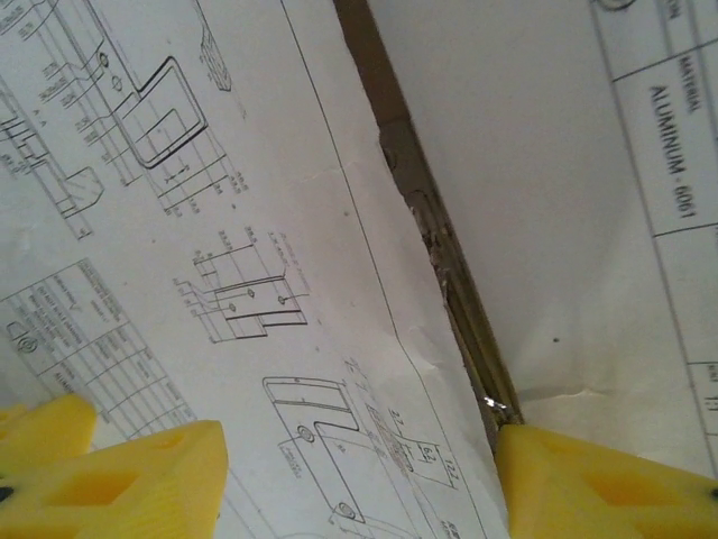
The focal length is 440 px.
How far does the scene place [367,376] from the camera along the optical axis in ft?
0.418

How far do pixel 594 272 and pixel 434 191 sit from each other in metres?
0.033

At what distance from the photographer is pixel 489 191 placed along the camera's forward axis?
8.3 cm

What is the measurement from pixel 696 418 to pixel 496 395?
0.120ft

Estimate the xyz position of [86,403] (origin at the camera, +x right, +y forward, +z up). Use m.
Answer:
(-0.114, 0.184, -0.055)

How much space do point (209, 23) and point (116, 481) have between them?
9.7 centimetres

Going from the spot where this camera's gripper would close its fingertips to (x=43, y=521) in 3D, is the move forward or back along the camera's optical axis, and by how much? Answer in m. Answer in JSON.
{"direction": "back", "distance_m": 0.035}

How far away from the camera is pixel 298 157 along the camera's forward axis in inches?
4.14

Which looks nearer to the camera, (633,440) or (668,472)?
(668,472)

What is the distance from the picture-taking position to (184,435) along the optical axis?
8.2cm

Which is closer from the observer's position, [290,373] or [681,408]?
[681,408]

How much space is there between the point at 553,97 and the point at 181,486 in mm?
87

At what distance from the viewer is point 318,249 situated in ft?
0.380

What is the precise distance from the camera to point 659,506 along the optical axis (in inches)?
2.33

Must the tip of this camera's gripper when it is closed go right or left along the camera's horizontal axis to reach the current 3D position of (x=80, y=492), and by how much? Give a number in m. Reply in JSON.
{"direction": "left", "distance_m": 0.045}

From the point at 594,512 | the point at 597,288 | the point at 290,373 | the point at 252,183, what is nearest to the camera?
the point at 594,512

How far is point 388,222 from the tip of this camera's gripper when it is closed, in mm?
48

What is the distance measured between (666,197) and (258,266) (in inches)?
4.00

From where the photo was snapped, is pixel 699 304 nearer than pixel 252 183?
Yes

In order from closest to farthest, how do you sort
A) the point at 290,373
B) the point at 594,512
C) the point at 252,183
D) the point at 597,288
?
the point at 594,512 → the point at 597,288 → the point at 252,183 → the point at 290,373

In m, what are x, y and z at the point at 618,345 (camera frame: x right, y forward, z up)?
(0.049, 0.082, -0.014)

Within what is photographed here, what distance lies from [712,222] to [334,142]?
0.227ft

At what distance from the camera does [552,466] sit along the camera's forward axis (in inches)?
2.75

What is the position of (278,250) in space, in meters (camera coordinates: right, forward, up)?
(-0.022, 0.124, 0.006)

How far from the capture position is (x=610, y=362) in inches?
3.33

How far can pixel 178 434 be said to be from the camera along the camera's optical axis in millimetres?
83

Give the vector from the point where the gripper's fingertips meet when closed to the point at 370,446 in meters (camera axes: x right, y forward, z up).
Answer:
(0.003, 0.049, -0.020)
